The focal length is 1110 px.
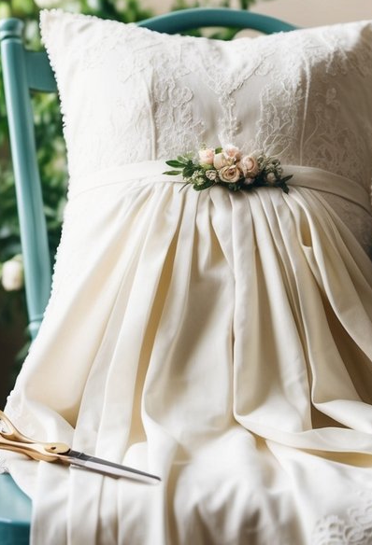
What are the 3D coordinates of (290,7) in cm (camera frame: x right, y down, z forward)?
(20, -50, 209)

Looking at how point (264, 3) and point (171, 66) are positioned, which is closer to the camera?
point (171, 66)

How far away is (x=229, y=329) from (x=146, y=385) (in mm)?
122

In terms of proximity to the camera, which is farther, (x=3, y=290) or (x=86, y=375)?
(x=3, y=290)

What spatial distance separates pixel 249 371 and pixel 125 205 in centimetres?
26

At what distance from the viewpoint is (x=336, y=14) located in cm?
206

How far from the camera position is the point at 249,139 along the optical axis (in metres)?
1.37

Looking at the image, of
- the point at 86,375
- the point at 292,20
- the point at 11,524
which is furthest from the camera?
the point at 292,20

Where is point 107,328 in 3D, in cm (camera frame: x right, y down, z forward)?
(-9, 6, 130)

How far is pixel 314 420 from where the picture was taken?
4.13 ft

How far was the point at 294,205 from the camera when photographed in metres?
1.35

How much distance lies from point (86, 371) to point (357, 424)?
12.7 inches

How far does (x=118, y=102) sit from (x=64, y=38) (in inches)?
5.7

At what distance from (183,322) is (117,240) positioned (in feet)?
0.44

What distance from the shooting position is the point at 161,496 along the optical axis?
106cm

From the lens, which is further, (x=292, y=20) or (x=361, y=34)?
(x=292, y=20)

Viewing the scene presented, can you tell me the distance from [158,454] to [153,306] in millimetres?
229

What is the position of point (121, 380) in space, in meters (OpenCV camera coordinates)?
(-0.07, 0.12, 1.24)

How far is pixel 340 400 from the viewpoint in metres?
1.24

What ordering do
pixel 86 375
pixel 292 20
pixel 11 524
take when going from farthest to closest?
1. pixel 292 20
2. pixel 86 375
3. pixel 11 524

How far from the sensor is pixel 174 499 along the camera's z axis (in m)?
1.07

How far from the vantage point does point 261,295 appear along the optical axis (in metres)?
1.31

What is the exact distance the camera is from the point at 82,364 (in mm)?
1298
